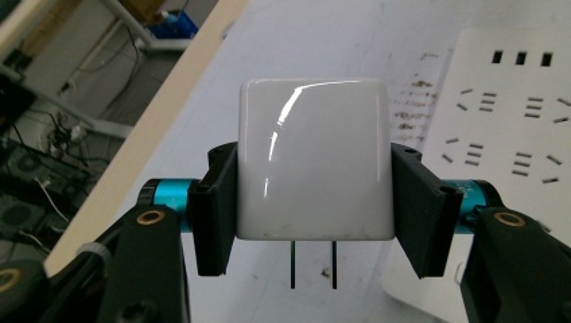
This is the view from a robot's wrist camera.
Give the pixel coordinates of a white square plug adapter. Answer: (x=314, y=158)
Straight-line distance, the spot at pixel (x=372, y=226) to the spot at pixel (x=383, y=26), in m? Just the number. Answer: 0.285
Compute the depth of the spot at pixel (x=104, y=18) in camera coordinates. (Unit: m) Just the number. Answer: 1.625
